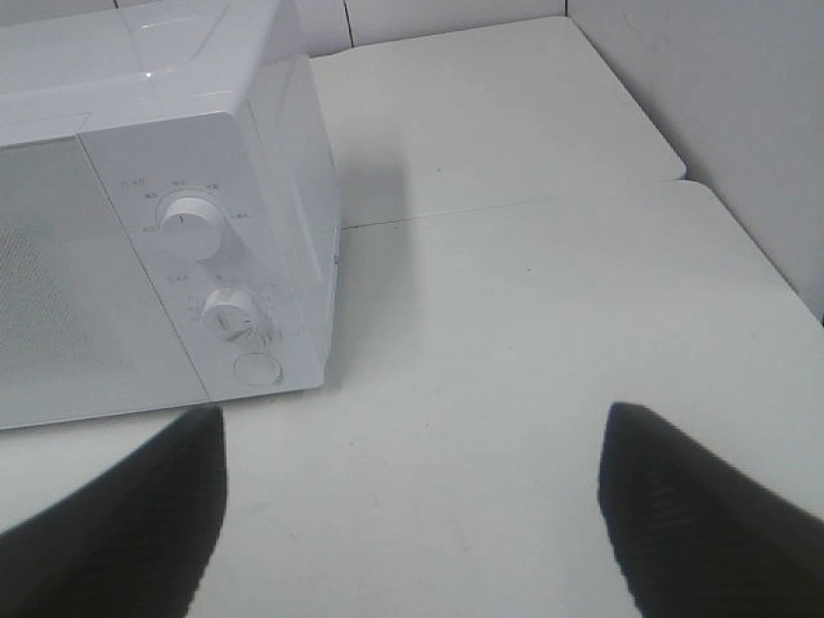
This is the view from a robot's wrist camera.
Distance between end-effector fingertips and the round button at pixel [259, 370]? I need it in centimetres. Round it. Number only. Answer: 40
From this vantage point, how far off is the timer knob at pixel [193, 224]? I need it in centimetres. Round it. Number only. Answer: 39
Tell me the sideways offset of the timer knob at pixel [193, 224] relative to the end effector. I need it in centimetres. Round it. Number only. Use signs: + is right. Answer: -13
